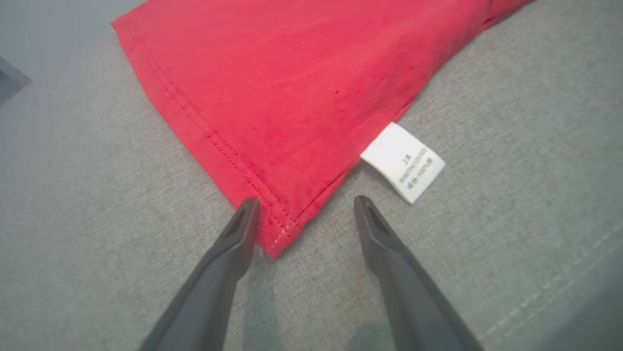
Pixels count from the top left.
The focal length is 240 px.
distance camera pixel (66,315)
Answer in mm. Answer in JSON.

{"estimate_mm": 108}

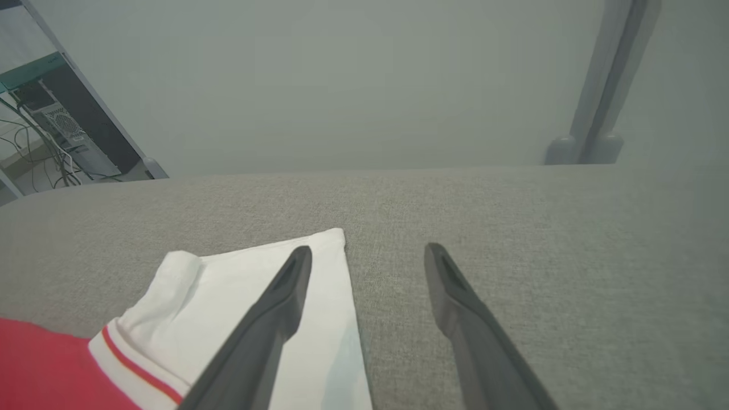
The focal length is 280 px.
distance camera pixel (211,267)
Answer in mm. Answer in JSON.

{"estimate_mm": 201}

